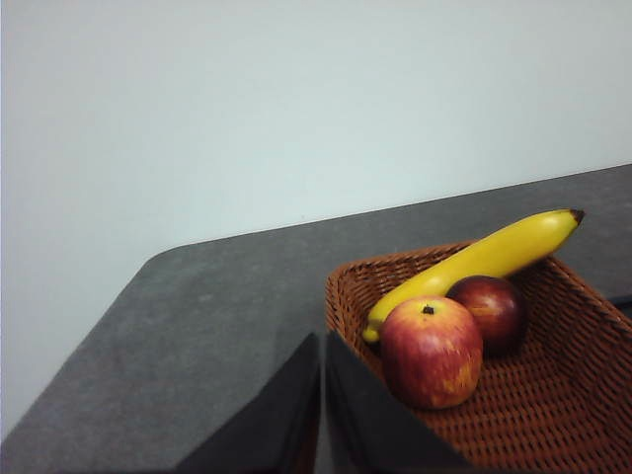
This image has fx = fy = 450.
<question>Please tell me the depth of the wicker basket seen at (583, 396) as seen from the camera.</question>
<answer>about 30.6 cm</answer>
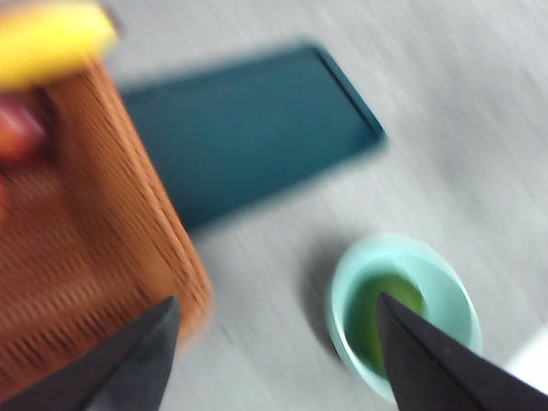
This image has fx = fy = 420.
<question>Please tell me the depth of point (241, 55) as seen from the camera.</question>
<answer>about 46.3 cm</answer>
